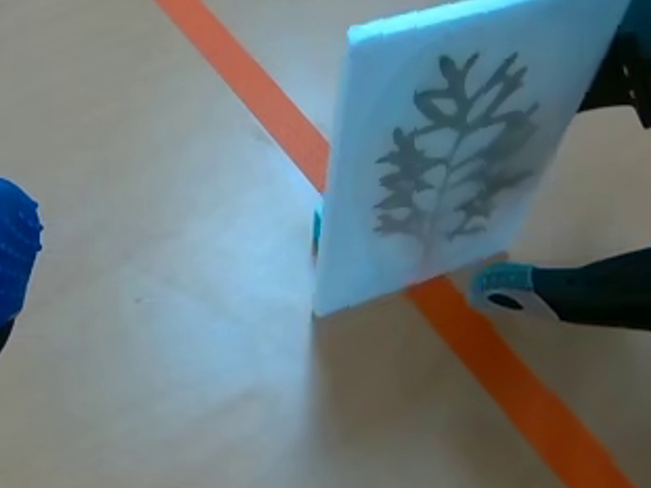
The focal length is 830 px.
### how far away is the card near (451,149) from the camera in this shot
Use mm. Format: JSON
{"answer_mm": 259}

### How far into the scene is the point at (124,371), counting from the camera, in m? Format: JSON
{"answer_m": 0.310}

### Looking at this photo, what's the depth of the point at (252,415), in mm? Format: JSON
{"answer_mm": 306}

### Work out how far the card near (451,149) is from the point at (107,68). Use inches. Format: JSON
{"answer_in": 7.5}

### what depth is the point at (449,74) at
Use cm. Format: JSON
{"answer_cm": 22.7}

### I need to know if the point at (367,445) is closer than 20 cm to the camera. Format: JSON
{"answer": false}

